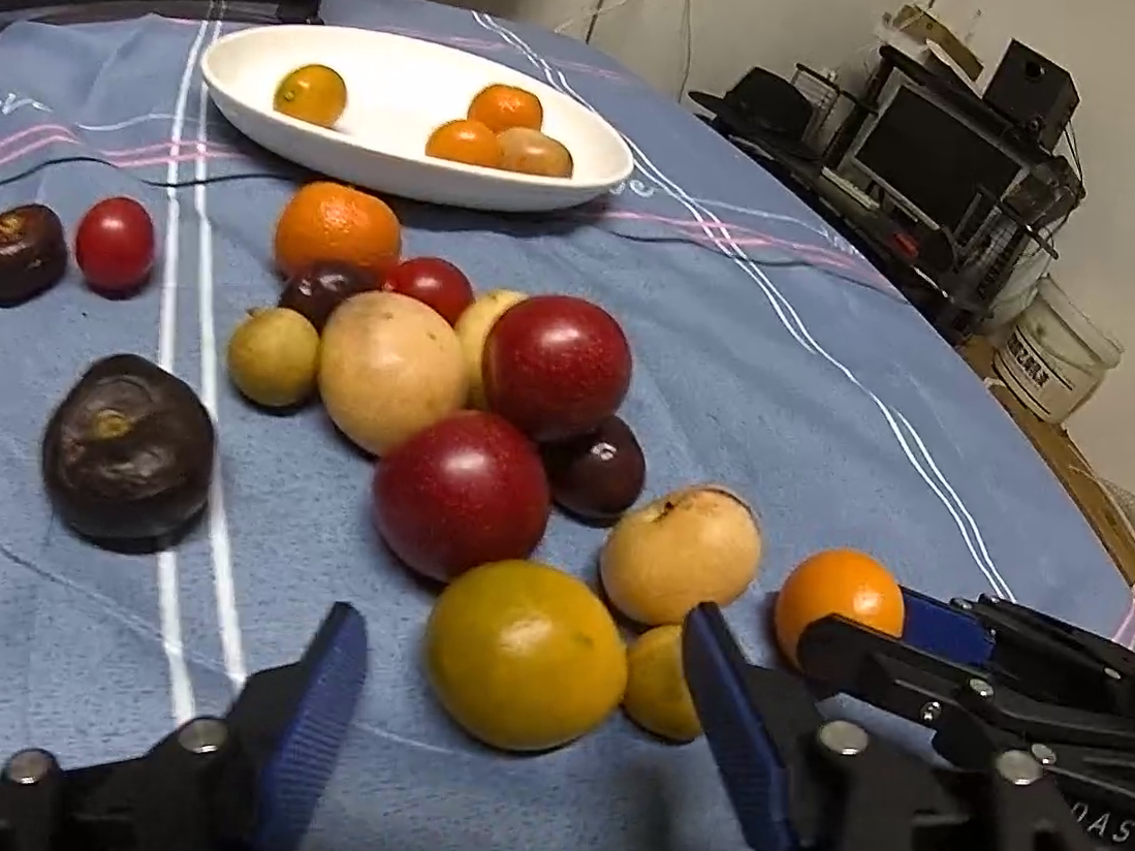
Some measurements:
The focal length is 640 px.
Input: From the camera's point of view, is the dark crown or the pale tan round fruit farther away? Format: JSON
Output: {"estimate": "pale tan round fruit"}
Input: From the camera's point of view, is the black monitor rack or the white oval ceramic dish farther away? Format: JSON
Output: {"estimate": "black monitor rack"}
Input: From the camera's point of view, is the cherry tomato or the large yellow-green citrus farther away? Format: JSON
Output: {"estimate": "cherry tomato"}
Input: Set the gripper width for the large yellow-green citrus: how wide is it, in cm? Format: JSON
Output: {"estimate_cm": 3.7}
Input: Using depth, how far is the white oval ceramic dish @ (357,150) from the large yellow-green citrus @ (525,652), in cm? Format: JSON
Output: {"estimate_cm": 20.8}
